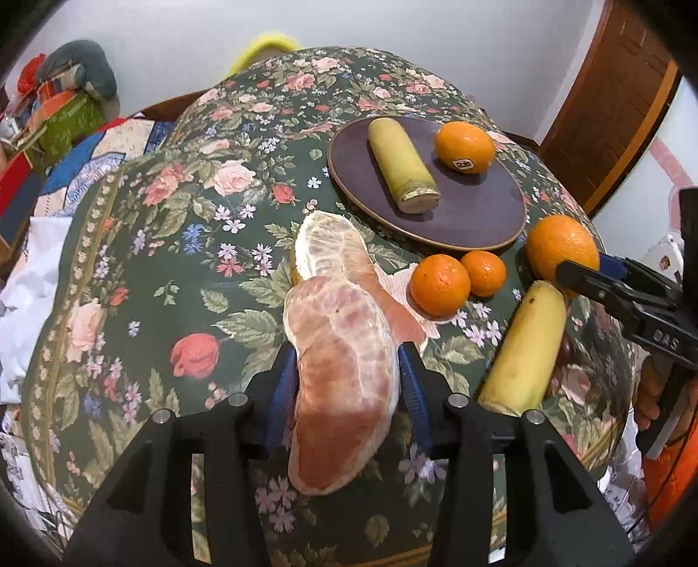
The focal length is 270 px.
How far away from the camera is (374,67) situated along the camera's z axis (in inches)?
17.62

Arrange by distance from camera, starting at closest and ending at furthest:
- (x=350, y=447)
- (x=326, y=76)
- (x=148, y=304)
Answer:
(x=350, y=447), (x=148, y=304), (x=326, y=76)

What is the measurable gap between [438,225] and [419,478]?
17.2cm

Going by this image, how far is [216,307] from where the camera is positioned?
135 mm

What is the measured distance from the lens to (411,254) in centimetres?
18.3

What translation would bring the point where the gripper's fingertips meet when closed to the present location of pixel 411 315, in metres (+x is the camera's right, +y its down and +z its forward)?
(0.035, -0.015, 0.020)

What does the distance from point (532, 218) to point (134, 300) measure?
343 millimetres

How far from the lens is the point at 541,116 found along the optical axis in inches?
57.84

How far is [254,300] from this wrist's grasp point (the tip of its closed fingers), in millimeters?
59

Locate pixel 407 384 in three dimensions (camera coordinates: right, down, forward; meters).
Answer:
(0.022, 0.039, 0.095)

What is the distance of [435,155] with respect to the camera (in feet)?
0.815

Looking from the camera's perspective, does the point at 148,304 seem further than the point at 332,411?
Yes

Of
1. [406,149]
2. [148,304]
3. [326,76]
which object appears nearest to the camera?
[148,304]

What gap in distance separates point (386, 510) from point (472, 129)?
0.982ft

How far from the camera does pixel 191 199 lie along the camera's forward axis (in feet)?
0.571

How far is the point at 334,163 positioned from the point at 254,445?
7.89 inches

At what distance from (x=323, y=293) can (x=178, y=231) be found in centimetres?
12.2

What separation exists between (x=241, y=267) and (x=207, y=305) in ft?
0.106

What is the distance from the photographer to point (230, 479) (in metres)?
0.045

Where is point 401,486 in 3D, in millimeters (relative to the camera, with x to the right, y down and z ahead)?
(24, 96, 98)

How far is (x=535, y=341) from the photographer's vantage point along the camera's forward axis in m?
0.121

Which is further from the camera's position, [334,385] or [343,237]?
[343,237]

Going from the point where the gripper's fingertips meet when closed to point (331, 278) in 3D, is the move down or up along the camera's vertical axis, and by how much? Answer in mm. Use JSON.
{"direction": "up", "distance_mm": 36}

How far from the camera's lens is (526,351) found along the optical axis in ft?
0.389

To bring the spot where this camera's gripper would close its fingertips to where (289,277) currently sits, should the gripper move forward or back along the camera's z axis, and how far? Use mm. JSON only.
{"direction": "forward", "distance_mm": 29}

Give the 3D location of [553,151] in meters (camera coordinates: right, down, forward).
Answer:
(1.649, -1.047, 1.505)

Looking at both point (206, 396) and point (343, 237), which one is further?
point (343, 237)
